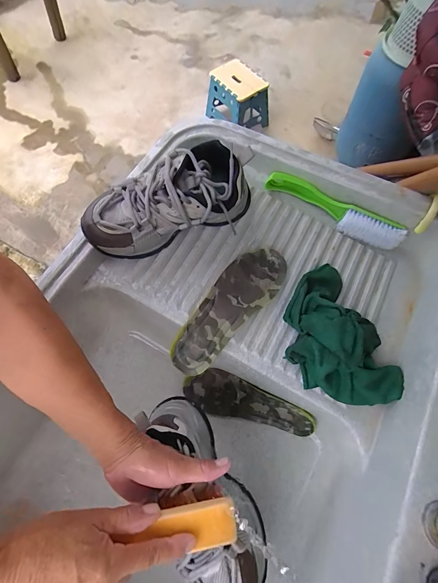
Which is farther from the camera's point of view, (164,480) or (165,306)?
(165,306)

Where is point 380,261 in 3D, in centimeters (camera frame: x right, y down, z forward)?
(26.5, -4.9, 48.3)

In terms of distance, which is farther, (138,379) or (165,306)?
(138,379)

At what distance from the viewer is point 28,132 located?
1.657 metres

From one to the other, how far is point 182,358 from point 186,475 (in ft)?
0.467

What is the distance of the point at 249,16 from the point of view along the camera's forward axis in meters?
2.120

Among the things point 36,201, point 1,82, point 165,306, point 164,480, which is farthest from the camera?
point 1,82

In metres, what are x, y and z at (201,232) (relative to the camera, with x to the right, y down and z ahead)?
(-0.027, -0.094, 0.464)

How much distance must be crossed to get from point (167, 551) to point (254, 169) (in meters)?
0.528

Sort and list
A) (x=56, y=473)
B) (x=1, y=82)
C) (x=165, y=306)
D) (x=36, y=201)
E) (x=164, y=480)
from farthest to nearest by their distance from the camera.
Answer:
(x=1, y=82)
(x=36, y=201)
(x=56, y=473)
(x=165, y=306)
(x=164, y=480)

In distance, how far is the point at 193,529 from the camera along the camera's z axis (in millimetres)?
298

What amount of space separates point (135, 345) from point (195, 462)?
26.0 cm

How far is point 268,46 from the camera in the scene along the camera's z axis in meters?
2.201

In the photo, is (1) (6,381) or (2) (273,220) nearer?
(1) (6,381)

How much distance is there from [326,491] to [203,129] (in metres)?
0.607

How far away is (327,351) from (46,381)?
318 millimetres

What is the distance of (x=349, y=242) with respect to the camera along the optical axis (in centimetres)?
48.9

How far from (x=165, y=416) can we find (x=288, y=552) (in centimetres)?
27.3

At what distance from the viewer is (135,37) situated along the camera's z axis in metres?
2.077

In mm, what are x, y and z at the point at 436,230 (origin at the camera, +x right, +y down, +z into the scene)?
(332, -94, 448)

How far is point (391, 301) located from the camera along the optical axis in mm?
463

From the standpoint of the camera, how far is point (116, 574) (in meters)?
0.246

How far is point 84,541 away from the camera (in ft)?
0.816
